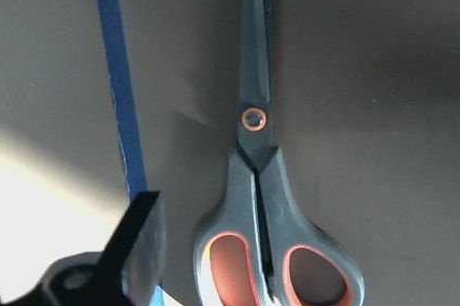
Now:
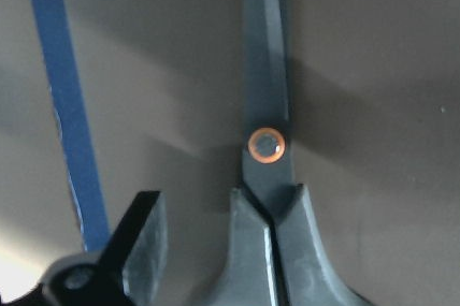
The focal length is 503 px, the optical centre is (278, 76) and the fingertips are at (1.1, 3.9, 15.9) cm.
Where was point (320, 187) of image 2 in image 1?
[290, 147]
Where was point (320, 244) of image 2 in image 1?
[289, 187]
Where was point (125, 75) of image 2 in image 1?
[160, 68]
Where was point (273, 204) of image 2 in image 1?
[257, 159]
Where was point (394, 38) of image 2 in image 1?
[342, 51]
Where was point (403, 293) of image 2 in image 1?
[347, 226]
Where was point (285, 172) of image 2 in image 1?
[266, 137]
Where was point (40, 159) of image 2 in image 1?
[99, 124]
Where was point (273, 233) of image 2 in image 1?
[257, 178]
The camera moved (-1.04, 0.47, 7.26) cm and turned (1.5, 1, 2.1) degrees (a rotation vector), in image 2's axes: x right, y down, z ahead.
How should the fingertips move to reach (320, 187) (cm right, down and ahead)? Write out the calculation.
Match in image 1: (290, 147)
Lens distortion: small
With the camera's turn undone = (290, 147) rotated by (-1.5, -1, -2.1) degrees = (284, 160)
Disparity in x = 284 − 320 = -36 px
Pixels from centre = 284 − 278 = 6 px
Depth = (focal length × move right − pixels from centre × move ahead) / disparity = (503 × (-1.04) − 6 × 7.26) / (-36) = (-523.12 − 43.56) / (-36) = -566.68 / (-36) = 15.7 cm
Right of the camera = (x − centre x) × depth / focal length = (320 − 278) × 15.7 / 503 = 1.3 cm
Down from the camera = (y − centre y) × depth / focal length = (187 − 76) × 15.7 / 503 = 3.5 cm
From the fingertips = (right, down, depth) − fingertips = (1.3, 3.5, 15.7) − (1.1, 3.9, 15.9) = (0.2, -0.4, -0.2) cm
Between the fingers? yes
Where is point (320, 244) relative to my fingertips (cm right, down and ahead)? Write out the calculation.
Match in image 1: (289, 187)
Lens distortion: small
With the camera's turn undone = (289, 187) rotated by (-1.5, -1, -2.1) degrees = (285, 201)
Disparity in y = 201 − 244 = -43 px
Pixels from centre = 201 − 76 = 125 px
Depth = (focal length × move down − pixels from centre × move ahead) / disparity = (503 × 0.47 − 125 × 7.26) / (-43) = (236.41 − 907.5) / (-43) = -671.09 / (-43) = 15.6 cm
Right of the camera = (x − centre x) × depth / focal length = (320 − 278) × 15.6 / 503 = 1.3 cm
Down from the camera = (y − centre y) × depth / focal length = (244 − 76) × 15.6 / 503 = 5.2 cm
From the fingertips = (right, down, depth) − fingertips = (1.3, 5.2, 15.6) − (1.1, 3.9, 15.9) = (0.2, 1.3, -0.3) cm
Between the fingers? maybe
